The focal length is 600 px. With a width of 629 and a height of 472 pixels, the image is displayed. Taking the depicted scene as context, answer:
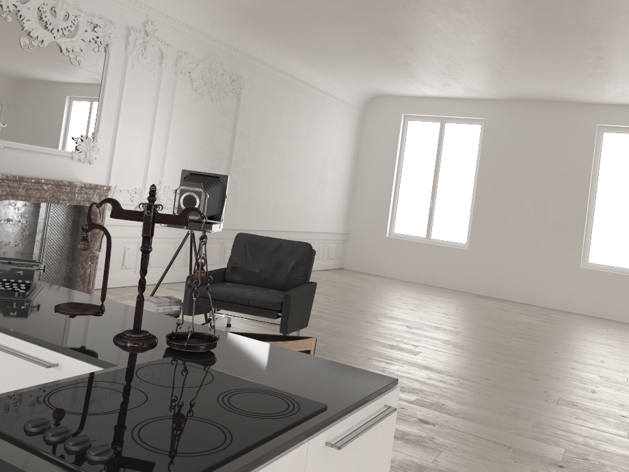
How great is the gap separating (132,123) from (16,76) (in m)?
1.60

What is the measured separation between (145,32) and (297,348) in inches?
226

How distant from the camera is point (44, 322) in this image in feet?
6.48

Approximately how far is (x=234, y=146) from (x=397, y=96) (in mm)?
4904

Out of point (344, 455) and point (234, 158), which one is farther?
point (234, 158)

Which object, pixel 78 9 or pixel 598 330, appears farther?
pixel 598 330

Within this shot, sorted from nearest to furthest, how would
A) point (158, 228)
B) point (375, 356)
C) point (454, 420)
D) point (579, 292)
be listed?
point (454, 420), point (375, 356), point (158, 228), point (579, 292)

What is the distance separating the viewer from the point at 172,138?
7960 millimetres

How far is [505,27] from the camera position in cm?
722

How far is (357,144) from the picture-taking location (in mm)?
12973

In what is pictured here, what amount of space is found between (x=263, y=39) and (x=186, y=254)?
3.46 m

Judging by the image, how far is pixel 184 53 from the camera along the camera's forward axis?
7826mm

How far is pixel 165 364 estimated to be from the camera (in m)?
1.69

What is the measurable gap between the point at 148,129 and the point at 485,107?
7046mm

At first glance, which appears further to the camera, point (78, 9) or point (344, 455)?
point (78, 9)

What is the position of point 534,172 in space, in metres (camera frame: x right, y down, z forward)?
(4.18, -1.21, 11.37)

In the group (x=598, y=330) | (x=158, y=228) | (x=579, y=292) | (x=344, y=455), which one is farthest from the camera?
(x=579, y=292)

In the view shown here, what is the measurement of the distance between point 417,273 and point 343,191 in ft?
7.46

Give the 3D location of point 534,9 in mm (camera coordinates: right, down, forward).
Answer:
(2454, -2515, 6510)

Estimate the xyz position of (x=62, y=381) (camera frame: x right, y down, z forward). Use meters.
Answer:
(-0.59, 0.34, 1.47)

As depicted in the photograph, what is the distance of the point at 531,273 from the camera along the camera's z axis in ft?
37.4

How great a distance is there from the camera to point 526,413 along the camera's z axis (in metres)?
4.71

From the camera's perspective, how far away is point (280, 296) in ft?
17.8
